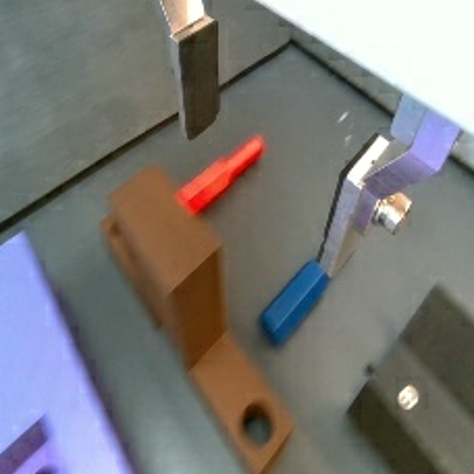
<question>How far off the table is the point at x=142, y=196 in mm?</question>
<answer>100 mm</answer>
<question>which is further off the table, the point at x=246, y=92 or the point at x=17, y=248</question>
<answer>The point at x=17, y=248</answer>
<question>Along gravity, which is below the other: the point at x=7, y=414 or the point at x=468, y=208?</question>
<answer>The point at x=468, y=208</answer>
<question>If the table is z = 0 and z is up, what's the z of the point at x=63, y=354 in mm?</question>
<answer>54 mm</answer>
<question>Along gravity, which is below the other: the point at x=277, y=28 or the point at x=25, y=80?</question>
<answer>The point at x=277, y=28</answer>
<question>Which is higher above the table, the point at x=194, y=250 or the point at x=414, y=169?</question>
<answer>The point at x=414, y=169</answer>
